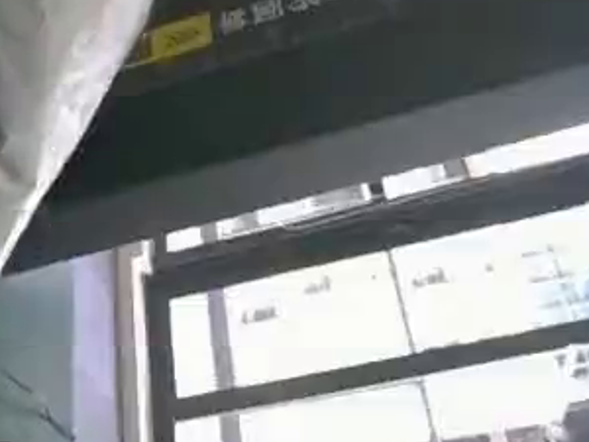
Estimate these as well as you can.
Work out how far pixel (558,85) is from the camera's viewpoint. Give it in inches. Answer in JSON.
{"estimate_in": 12.6}

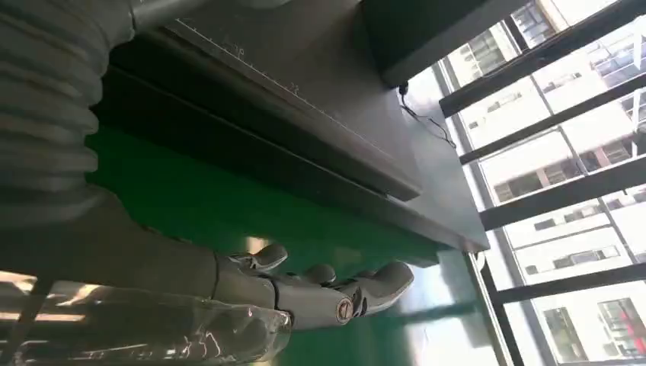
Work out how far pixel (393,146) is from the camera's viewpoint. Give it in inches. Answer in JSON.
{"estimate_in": 13.5}

